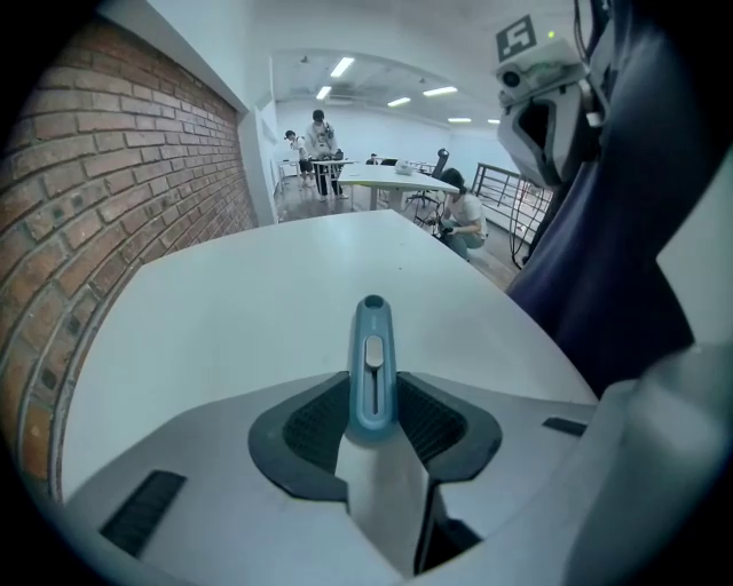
[request] Distance from pixel [281, 282] to the utility knife at [372, 367]? Report lengths in centimeters. Answer in JSON.
[reply] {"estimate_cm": 12.6}
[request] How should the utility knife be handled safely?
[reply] Keep the blade retracted and grip the handle
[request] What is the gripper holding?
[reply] A blue utility knife
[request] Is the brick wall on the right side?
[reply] No, it's on the left
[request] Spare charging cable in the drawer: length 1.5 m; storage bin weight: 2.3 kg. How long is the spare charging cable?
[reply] 1.5 m
[request] By what amount is pixel [425, 141] deeper than the utility knife at [372, 367]? Report lengths in centimeters. Answer in JSON.
[reply] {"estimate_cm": 356.5}
